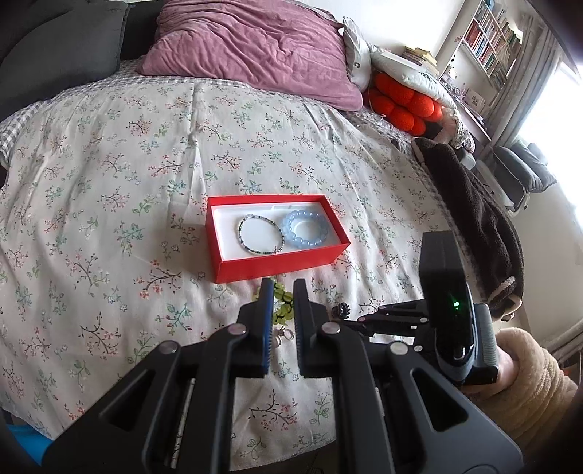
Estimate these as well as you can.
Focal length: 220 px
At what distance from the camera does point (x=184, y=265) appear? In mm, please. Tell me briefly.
Depth: 255 mm.

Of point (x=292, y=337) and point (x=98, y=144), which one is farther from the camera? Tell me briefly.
Looks like point (x=98, y=144).

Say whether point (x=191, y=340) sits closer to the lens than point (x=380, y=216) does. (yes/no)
yes

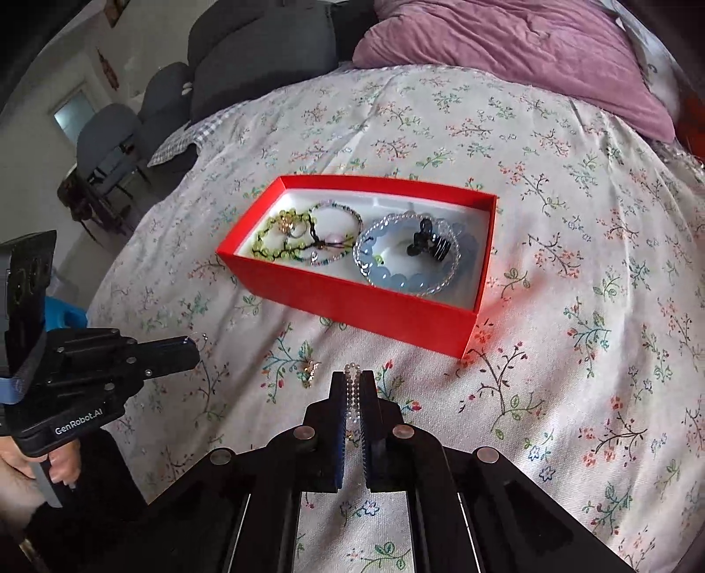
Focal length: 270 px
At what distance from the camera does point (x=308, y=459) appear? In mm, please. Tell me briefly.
Depth: 72 mm.

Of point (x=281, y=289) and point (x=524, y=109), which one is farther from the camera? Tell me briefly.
Looks like point (x=524, y=109).

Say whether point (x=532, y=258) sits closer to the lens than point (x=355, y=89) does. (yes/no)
yes

